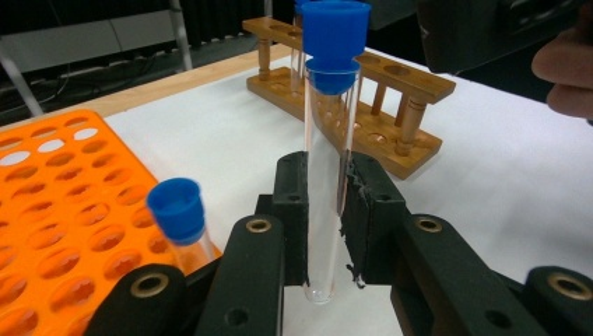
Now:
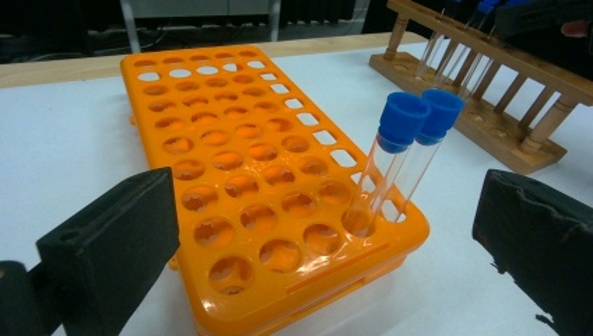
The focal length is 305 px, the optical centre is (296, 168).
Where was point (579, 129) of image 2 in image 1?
[457, 110]
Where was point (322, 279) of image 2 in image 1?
out of view
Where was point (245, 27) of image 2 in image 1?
[157, 56]
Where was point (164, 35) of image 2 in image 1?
[66, 83]
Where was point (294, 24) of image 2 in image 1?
[208, 43]
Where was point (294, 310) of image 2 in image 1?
out of view
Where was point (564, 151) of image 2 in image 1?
[439, 142]
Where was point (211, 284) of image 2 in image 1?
out of view
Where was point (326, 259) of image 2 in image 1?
out of view
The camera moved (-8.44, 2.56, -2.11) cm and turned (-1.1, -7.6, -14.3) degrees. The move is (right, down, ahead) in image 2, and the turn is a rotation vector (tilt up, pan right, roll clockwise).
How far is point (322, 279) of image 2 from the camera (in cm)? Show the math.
In image 1: out of view, so can't triangulate
Depth by eye ~ 13.2 cm
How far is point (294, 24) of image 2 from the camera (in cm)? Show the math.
In image 1: (208, 43)
Lens distortion: small
Without the rotation = (208, 43) rotated by (1.1, 7.6, 14.3) degrees = (283, 26)
Parallax in x = 283 - 294 = -11 px
Pixels from centre = 283 - 296 = -13 px
Depth = (focal length * move right - pixels from centre * move ahead) / parallax = (305 * (-8.44) - (-13) * (-2.11)) / (-11) = (-2574.2 - 27.43) / (-11) = -2601.63 / (-11) = 236.5 cm
